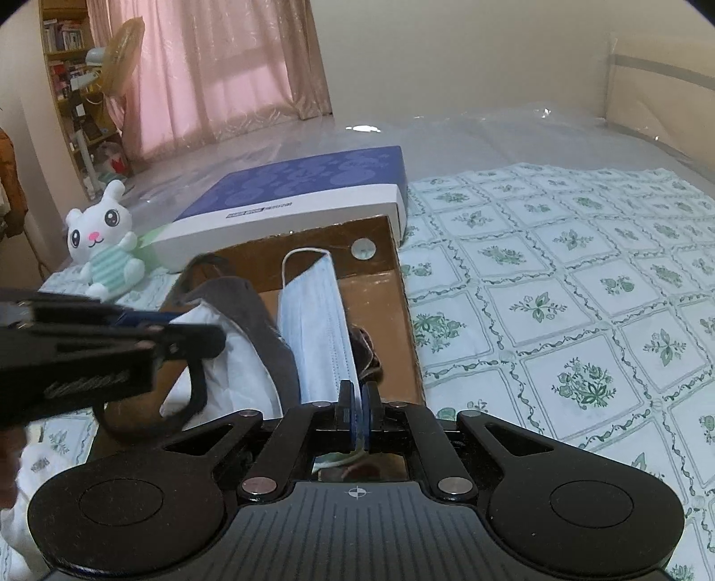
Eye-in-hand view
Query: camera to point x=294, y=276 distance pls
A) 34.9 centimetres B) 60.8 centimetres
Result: A)
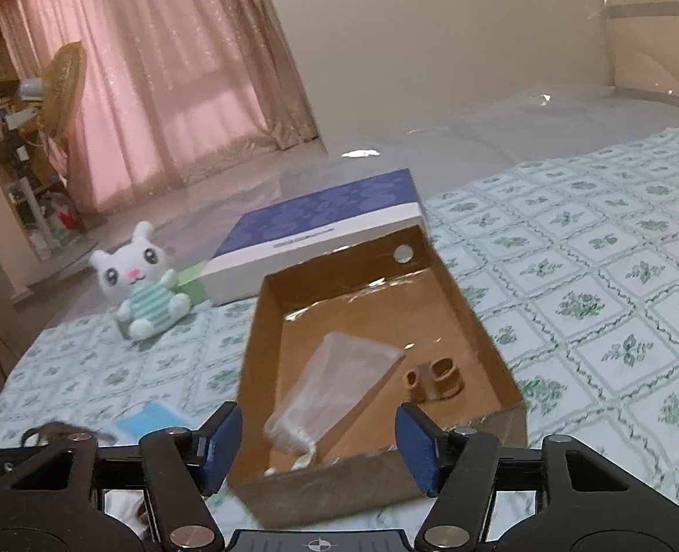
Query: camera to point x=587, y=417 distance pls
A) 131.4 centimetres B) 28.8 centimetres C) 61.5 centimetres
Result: B)
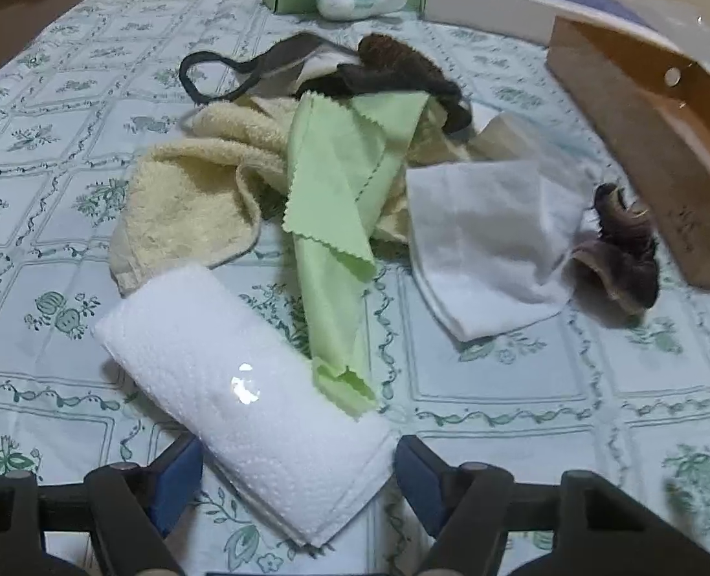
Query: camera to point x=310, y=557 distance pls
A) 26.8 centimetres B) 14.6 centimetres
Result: B)
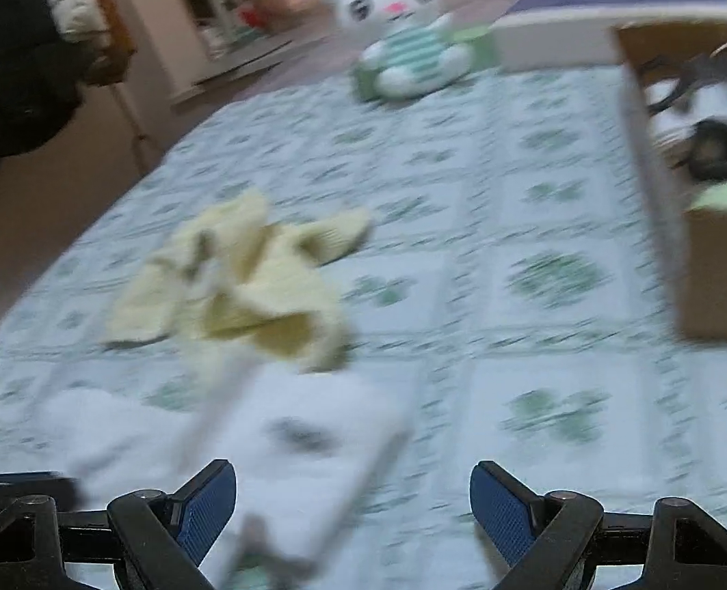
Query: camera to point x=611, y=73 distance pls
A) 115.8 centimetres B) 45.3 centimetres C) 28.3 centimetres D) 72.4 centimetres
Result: B)
